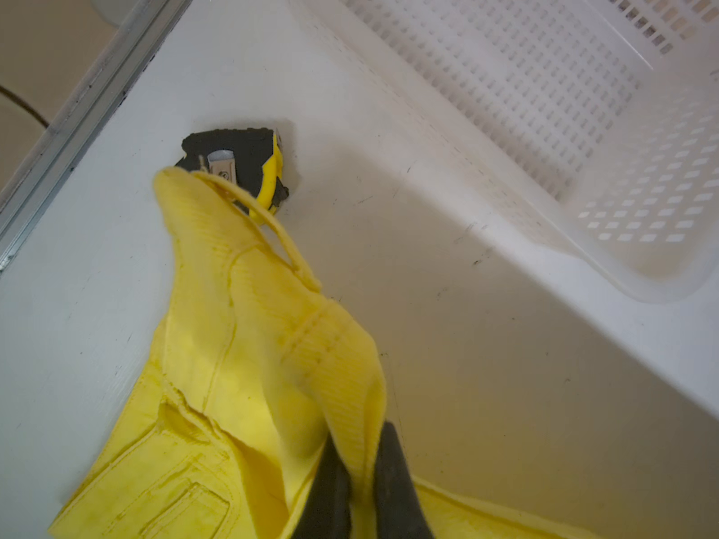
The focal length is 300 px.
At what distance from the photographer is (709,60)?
0.235 meters

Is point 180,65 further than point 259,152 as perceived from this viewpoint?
Yes

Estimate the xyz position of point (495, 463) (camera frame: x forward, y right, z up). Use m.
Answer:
(0.259, 0.118, -0.156)

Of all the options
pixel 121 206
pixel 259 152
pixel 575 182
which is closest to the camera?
pixel 259 152

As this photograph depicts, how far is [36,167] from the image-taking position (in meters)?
0.272

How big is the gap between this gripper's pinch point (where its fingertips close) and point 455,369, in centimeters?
18.7

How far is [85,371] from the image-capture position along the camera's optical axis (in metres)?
0.237

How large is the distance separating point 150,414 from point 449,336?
240 millimetres

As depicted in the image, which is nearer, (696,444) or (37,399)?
(37,399)

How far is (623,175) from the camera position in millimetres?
239

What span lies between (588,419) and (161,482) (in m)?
0.353

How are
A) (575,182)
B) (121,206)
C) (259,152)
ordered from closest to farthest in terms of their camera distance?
(259,152) → (121,206) → (575,182)

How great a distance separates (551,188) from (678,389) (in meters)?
0.211

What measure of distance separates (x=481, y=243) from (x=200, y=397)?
0.807ft

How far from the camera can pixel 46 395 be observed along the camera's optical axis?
0.234 metres

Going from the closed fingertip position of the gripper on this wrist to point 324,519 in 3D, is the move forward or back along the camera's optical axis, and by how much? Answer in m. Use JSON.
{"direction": "back", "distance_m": 0.034}

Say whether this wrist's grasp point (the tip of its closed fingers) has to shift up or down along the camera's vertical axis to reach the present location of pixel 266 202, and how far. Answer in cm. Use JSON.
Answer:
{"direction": "up", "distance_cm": 9.6}

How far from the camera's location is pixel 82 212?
0.789 feet

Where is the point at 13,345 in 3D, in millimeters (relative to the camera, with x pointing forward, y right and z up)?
(234, -265, -55)

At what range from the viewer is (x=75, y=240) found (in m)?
0.239

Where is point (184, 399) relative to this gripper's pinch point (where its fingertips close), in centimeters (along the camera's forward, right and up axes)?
(12.3, -12.6, -3.6)

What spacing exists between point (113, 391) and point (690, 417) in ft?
1.648

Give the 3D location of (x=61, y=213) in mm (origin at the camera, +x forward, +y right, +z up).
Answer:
(239, -234, 41)

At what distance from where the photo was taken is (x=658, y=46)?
0.262m

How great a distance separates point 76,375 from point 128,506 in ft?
0.330

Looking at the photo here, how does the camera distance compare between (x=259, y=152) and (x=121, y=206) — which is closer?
(x=259, y=152)

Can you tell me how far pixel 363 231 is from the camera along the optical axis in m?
0.256
